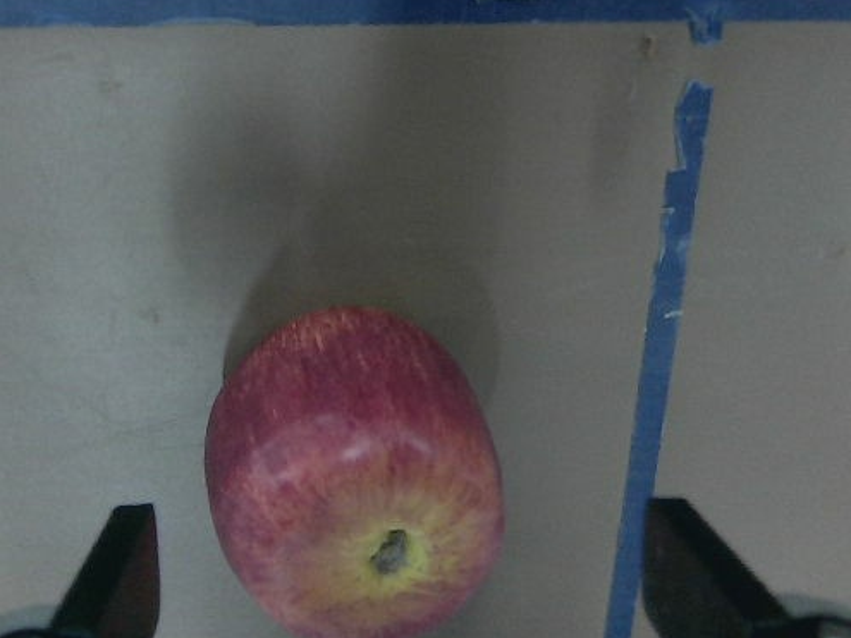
Laterally, the apple lies away from the gripper tips by 0.7 cm to the left.
